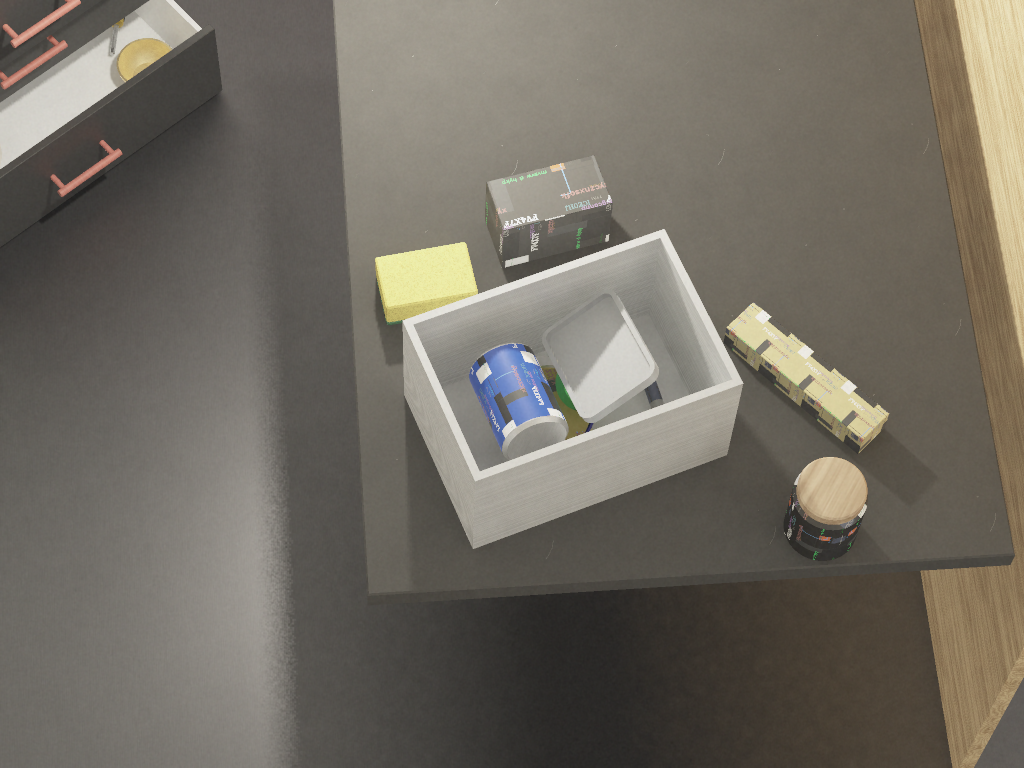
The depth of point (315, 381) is 3.7 m.
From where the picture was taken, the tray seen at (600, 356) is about 2.8 m away.
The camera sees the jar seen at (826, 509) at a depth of 2.7 m.
